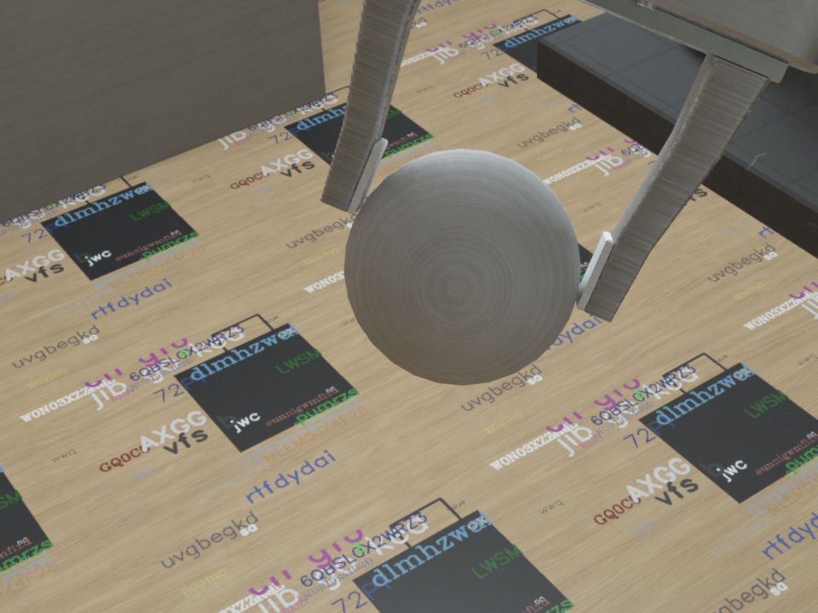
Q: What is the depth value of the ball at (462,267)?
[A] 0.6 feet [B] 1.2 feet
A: [B] 1.2 feet
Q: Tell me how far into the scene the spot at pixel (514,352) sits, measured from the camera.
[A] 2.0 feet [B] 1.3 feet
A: [B] 1.3 feet
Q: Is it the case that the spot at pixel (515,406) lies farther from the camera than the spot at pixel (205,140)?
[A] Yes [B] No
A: [B] No
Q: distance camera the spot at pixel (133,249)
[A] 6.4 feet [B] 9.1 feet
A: [A] 6.4 feet
